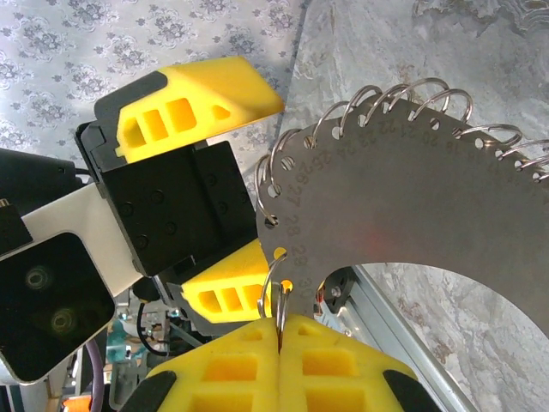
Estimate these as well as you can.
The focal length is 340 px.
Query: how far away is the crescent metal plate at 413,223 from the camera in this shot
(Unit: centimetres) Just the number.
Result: 12.2
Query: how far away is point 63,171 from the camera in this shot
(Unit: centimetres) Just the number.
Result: 19.6
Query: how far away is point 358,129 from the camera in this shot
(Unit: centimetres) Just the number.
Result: 11.8
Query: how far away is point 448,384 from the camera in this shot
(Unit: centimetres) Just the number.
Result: 27.8
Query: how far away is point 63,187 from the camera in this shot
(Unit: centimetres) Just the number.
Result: 19.1
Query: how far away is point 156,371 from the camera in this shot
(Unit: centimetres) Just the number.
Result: 6.5
